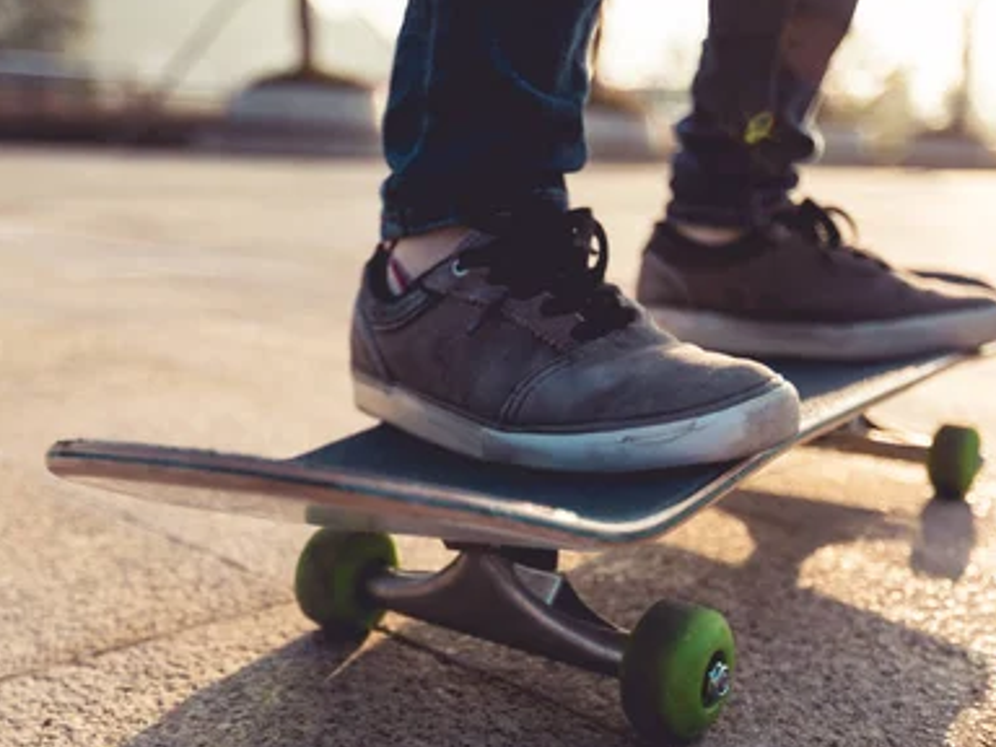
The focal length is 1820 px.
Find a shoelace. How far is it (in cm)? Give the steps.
Pixel: (551, 268)
Opposite edges: (481, 229), (634, 309)
Size in the image = sqrt((634 - 481)**2 + (309 - 229)**2) = 173 px
Physical size ~ 9.7 cm
Depth = focal length * physical size / size in the image = 1820 * 9.7 / 173 = 102.0 cm
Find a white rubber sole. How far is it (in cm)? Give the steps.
Pixel: (592, 447)
Opposite edges: (354, 400), (789, 437)
Size in the image = sqrt((789 - 354)**2 + (437 - 400)**2) = 437 px
Physical size ~ 23.3 cm
Depth = focal length * physical size / size in the image = 1820 * 23.3 / 437 = 97.0 cm
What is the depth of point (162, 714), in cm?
93.0
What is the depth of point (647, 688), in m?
0.878
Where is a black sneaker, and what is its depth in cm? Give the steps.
Pixel: (551, 361)
Opposite edges: (354, 315), (794, 424)
Size in the image = sqrt((794 - 354)**2 + (424 - 315)**2) = 453 px
Physical size ~ 24.8 cm
Depth = focal length * physical size / size in the image = 1820 * 24.8 / 453 = 99.6 cm
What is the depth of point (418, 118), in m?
1.052
